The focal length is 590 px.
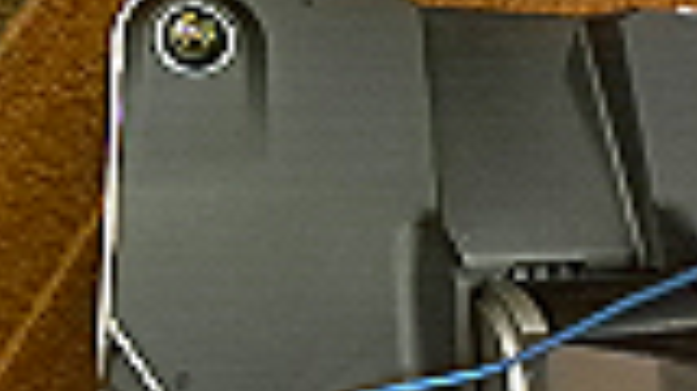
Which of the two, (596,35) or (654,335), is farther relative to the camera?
(596,35)

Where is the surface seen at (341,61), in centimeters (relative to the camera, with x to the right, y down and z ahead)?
(-0.4, -10.1, 44.8)

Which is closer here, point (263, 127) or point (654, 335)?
point (654, 335)

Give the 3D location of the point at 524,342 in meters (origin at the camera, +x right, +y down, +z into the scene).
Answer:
(0.100, 0.083, 0.329)

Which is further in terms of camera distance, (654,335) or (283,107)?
(283,107)

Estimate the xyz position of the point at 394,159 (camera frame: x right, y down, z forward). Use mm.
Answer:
(34, -27, 434)

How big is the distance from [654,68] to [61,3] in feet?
2.050

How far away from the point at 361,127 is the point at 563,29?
0.231 meters

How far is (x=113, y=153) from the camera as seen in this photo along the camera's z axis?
0.420 meters

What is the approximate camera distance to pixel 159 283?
1.334 feet

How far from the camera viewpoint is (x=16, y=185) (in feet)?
2.186

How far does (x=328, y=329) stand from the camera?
40.3cm

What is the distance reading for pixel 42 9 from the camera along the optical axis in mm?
685

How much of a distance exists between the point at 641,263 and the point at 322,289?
0.890 ft

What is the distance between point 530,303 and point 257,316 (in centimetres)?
17.9

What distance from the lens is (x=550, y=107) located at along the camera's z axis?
1.640 feet

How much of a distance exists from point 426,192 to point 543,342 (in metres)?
0.150

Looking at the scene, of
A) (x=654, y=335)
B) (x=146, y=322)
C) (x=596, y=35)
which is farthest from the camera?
(x=596, y=35)

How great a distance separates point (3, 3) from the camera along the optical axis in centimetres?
68.0

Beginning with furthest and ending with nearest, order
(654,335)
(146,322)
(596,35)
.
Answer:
(596,35)
(146,322)
(654,335)

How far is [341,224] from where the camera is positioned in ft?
1.379

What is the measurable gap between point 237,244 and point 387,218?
0.342 feet

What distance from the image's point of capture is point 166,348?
398mm
